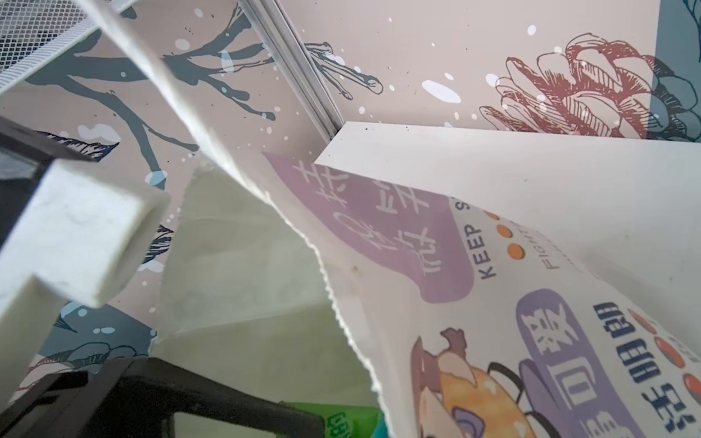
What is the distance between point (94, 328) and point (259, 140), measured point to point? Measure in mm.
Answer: 362 mm
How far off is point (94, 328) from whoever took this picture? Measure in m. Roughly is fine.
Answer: 0.60 m
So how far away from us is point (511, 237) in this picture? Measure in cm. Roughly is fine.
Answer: 17 cm
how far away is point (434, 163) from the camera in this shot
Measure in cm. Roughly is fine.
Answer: 55 cm
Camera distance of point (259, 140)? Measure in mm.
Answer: 719 mm
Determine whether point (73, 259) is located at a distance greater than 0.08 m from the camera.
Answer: Yes
